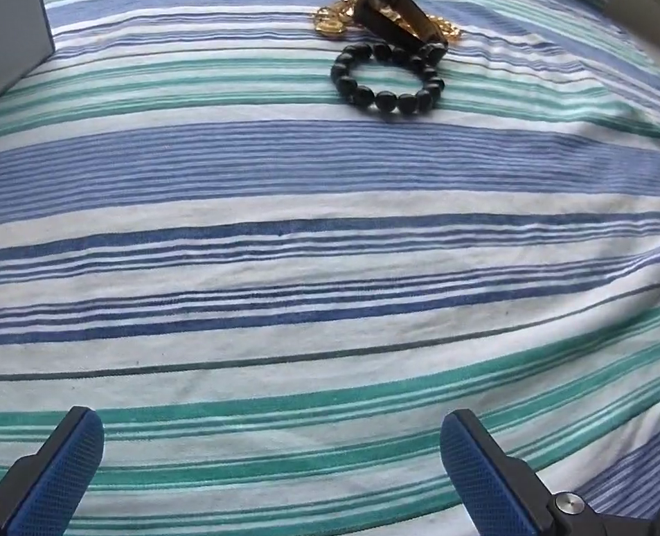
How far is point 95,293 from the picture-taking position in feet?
0.465

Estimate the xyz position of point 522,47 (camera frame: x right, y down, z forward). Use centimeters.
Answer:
(18.4, -20.3, 33.0)

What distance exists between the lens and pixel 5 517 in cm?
5.1

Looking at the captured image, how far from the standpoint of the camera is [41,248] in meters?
0.146

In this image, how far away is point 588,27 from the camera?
1.503 feet

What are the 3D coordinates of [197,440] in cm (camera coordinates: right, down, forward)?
(-4.1, 5.4, 12.3)

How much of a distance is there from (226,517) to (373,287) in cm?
9.9

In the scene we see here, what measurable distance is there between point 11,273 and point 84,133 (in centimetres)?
8.5

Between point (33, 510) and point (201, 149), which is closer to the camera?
point (33, 510)

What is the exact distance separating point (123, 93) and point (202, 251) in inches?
4.74

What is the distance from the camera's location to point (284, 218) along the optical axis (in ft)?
0.572

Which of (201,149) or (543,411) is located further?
(201,149)

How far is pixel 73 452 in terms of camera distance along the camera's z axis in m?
0.081

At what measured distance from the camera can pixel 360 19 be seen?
0.260 metres

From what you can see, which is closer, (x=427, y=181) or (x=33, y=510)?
(x=33, y=510)

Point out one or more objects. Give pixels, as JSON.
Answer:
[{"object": "black beaded bracelet", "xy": [388, 77]}]

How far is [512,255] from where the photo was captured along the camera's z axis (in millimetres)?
188
